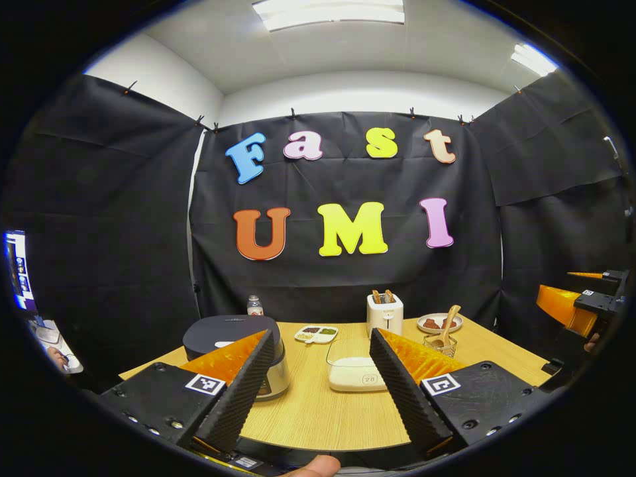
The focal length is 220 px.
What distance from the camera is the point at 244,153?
1.102 metres

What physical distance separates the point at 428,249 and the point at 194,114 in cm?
190.9

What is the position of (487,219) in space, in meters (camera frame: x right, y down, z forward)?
(0.868, -0.115, 0.830)

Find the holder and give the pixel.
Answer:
(441, 344)

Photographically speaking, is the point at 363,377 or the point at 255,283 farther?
the point at 255,283

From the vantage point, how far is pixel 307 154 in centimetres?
107.2

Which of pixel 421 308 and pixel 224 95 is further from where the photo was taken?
pixel 224 95

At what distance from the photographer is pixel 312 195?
3.460 feet

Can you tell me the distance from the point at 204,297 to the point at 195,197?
659 millimetres

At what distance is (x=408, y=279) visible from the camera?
948mm

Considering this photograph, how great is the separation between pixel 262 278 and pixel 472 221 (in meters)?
1.129

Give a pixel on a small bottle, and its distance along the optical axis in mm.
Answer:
(255,305), 766 mm

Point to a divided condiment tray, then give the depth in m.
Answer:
[317,334], 0.738 m

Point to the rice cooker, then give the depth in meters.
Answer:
[226,328], 0.398 meters

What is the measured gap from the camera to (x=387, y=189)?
3.304ft

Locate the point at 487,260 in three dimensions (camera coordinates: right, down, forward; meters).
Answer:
(0.845, 0.124, 0.801)

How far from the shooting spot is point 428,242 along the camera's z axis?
3.079 feet

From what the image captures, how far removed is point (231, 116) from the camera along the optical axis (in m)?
1.347

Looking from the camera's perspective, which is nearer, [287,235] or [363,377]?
[363,377]

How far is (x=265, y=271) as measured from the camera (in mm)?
1023

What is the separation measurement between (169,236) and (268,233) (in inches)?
21.66
